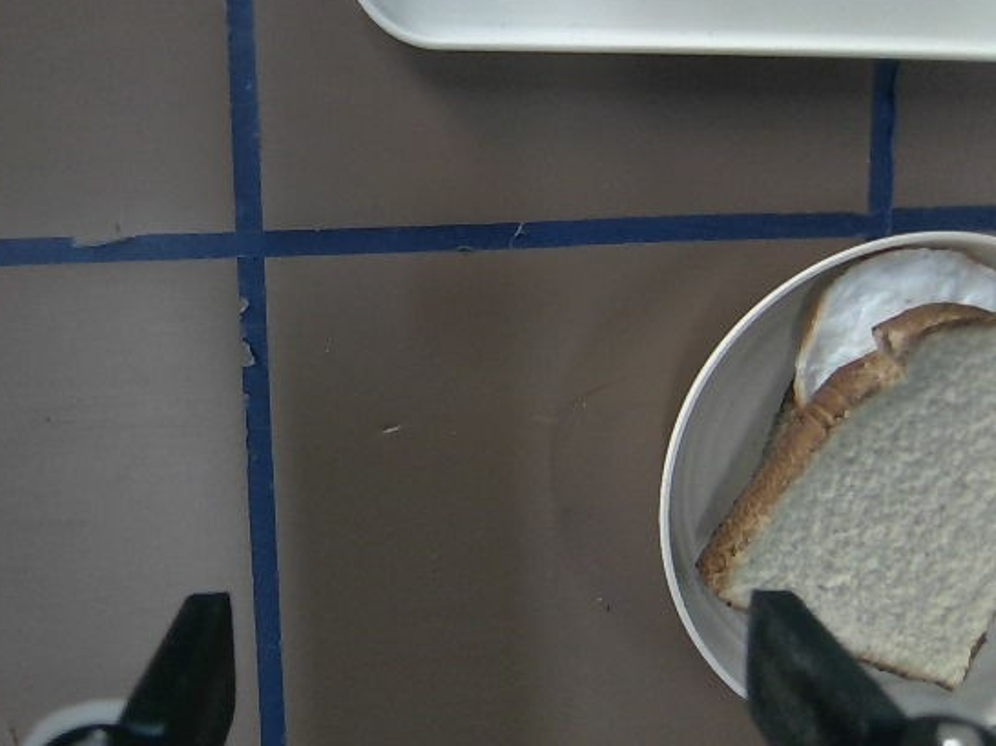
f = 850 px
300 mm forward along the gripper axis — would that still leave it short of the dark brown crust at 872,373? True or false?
false
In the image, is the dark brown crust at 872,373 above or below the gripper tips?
above
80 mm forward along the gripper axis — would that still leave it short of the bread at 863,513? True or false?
true
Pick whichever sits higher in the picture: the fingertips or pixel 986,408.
pixel 986,408
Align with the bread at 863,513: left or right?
right
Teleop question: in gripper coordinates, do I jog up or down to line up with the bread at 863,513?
down
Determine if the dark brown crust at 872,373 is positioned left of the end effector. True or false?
false
